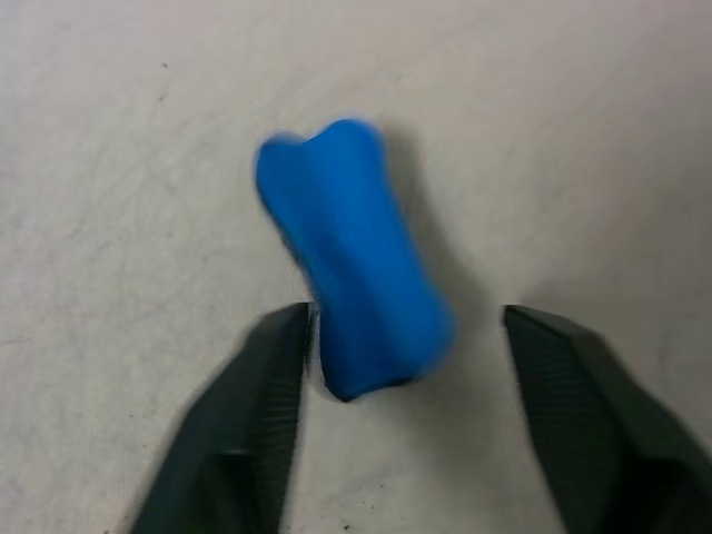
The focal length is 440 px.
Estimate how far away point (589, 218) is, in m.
0.119
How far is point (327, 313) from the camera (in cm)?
10.5
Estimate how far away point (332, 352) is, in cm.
10.3
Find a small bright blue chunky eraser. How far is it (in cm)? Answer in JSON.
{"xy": [386, 328], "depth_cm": 9.8}
